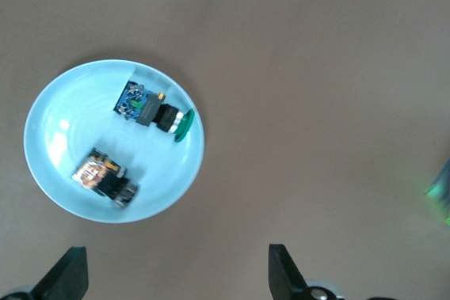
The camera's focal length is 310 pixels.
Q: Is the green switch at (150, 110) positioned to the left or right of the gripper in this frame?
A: Left
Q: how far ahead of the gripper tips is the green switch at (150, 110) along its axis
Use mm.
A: 152mm
